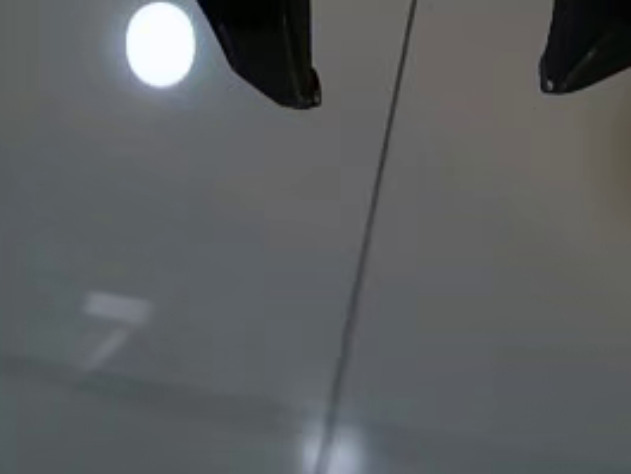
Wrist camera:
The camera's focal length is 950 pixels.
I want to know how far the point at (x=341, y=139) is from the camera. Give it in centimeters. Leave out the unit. 66.9
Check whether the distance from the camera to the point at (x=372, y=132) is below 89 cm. Yes.
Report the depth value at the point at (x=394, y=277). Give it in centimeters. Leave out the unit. 68.7
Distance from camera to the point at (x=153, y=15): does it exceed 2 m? No.
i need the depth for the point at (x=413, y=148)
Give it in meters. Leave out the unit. 0.673
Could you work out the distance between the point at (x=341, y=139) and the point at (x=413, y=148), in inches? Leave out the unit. 2.0
